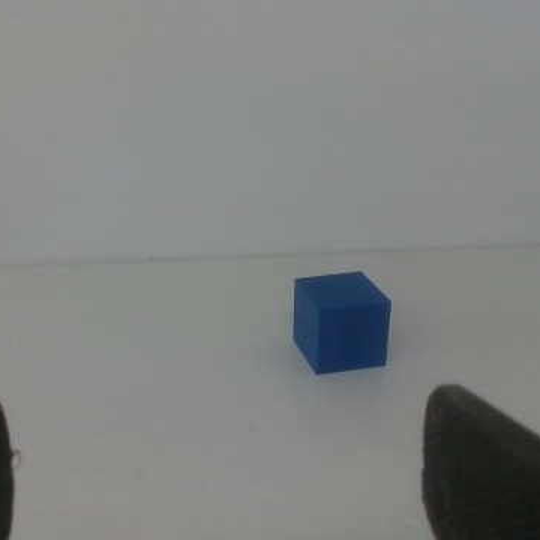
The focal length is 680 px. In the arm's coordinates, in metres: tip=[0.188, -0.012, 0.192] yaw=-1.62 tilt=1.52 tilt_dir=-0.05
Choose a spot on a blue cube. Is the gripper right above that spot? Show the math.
Blue cube: pixel (342, 321)
Where the gripper would land: below the picture
Gap right in the picture ≈ 0.089 m
Gap up in the picture ≈ 0.300 m
Picture right, in the arm's axes = (cos(yaw), sin(yaw)) = (cos(-1.62), sin(-1.62)) = (-0.049, -0.999)
Picture up, in the arm's axes = (-sin(yaw), cos(yaw)) = (0.999, -0.049)
Move = gap right * picture right + gap up * picture up = 0.089 * (-0.049, -0.999) + 0.300 * (0.999, -0.049) = (0.295, -0.104) m
New position = tip + move = (0.188, -0.012) + (0.295, -0.104) = (0.483, -0.116) m
Length of the move = sqrt(0.295^2 + (-0.104)^2) = 0.313 m
Lined up (within 0.02 m)? 0.313 >= 0.02, so no
